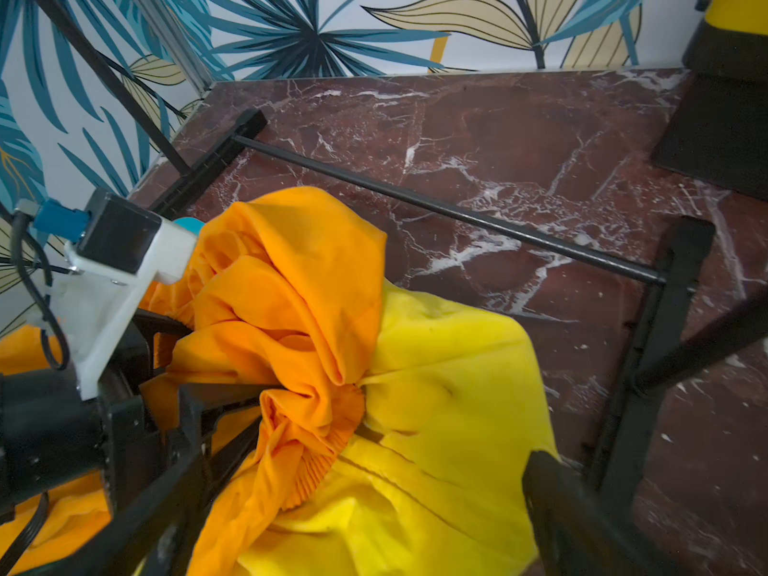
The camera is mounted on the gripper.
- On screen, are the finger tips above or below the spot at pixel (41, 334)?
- below
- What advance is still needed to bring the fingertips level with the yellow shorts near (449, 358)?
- 97 millimetres
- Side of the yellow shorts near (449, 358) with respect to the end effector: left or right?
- right
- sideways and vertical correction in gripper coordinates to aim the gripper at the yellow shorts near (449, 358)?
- right 51 millimetres; down 40 millimetres
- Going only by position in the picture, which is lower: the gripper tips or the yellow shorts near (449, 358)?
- the gripper tips
